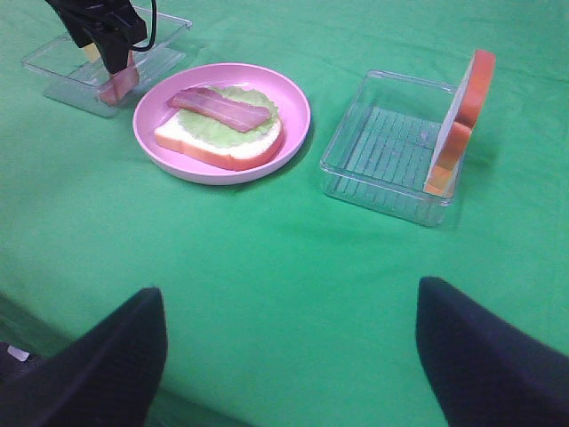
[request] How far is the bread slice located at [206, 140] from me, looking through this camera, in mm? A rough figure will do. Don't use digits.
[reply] four hundred ninety-three millimetres
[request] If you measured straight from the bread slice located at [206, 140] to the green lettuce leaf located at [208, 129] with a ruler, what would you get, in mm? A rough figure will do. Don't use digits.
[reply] fourteen millimetres
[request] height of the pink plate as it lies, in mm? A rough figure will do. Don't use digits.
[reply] twenty-six millimetres
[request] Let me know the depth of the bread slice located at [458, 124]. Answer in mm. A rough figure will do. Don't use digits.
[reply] four hundred seven millimetres
